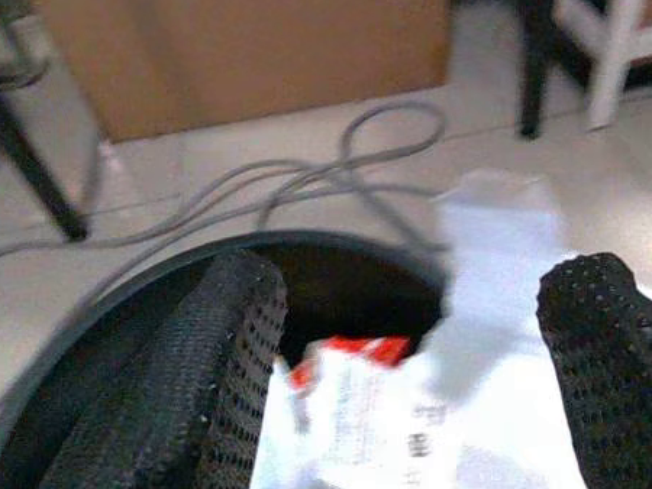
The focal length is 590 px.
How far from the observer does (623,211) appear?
61.3 centimetres

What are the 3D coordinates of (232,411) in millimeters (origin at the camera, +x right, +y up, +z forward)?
(-11, -20, 72)

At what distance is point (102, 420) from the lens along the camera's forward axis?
63 millimetres

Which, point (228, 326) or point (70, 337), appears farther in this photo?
point (70, 337)

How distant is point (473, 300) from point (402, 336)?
74 millimetres

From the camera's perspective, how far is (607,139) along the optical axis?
2.246 ft

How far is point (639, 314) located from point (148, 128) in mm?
814

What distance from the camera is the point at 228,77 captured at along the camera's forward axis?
769mm

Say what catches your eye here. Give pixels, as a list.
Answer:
- cardboard box (239,0)

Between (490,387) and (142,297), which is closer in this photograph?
(490,387)

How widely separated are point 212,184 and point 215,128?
114 millimetres

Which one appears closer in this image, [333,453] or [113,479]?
[113,479]

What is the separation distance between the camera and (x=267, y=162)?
0.761 meters

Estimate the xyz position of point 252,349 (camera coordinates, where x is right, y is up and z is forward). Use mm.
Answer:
(-10, -14, 81)

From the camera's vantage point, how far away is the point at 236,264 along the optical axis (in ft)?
0.300

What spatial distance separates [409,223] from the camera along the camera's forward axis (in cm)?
65.3

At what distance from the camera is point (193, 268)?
327mm

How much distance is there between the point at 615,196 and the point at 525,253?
466 millimetres
